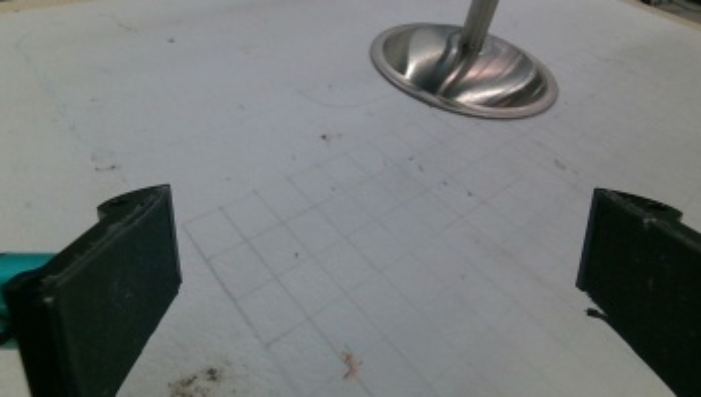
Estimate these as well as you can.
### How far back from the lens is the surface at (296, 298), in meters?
0.183m

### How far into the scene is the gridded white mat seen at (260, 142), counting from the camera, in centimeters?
25.1cm

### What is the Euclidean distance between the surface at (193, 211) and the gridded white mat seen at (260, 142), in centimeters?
6.2cm

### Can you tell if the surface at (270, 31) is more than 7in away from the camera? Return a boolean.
true

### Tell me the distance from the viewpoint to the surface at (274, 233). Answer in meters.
0.205m

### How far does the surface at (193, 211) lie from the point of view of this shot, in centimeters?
20.8cm

